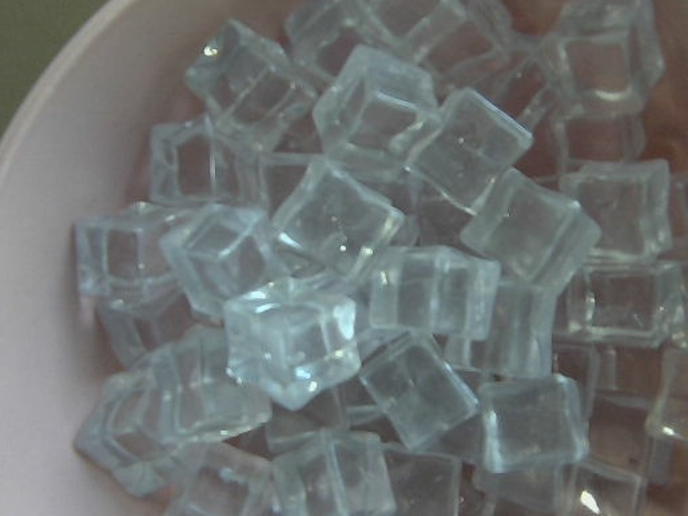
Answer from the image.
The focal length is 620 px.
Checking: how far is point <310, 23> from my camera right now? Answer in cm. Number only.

15.5

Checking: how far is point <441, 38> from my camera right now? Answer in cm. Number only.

15.0

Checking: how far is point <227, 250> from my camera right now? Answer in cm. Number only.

15.0

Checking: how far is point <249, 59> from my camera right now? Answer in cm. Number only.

15.8

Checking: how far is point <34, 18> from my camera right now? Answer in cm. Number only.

23.9

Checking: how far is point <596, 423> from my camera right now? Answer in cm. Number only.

17.5

